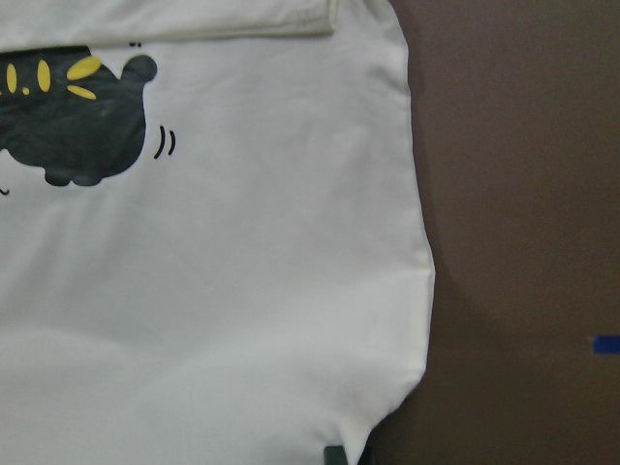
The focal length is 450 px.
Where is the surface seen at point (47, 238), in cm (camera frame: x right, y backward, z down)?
(-19.1, -32.4, 0.6)

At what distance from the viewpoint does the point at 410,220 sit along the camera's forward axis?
10.06 inches

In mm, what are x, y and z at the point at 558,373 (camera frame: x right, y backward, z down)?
(135, -245, 78)

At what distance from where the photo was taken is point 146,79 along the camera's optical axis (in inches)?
11.33

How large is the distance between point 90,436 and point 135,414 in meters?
0.039

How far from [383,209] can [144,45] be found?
183 millimetres

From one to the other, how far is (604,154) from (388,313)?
0.139 meters

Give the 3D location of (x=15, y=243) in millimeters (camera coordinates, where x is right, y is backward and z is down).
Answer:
(-219, -332, 9)

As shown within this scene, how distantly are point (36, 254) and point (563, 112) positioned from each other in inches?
13.91

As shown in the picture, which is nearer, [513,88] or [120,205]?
[513,88]

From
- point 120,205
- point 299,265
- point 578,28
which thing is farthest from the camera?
point 120,205

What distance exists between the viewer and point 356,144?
0.257 metres

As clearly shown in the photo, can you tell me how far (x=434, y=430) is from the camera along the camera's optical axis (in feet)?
0.881

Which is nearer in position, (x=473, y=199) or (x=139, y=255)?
(x=473, y=199)

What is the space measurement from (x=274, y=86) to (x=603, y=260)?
20.3cm

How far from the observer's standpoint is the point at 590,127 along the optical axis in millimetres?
225

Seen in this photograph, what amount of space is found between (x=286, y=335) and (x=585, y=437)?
176 millimetres

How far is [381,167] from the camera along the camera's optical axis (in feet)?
0.837

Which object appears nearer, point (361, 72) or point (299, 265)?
point (361, 72)

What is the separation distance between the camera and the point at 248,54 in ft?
0.879

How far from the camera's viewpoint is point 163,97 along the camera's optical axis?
0.286m

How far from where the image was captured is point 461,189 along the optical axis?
0.807 ft

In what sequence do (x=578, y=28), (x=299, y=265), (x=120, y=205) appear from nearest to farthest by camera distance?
(x=578, y=28)
(x=299, y=265)
(x=120, y=205)
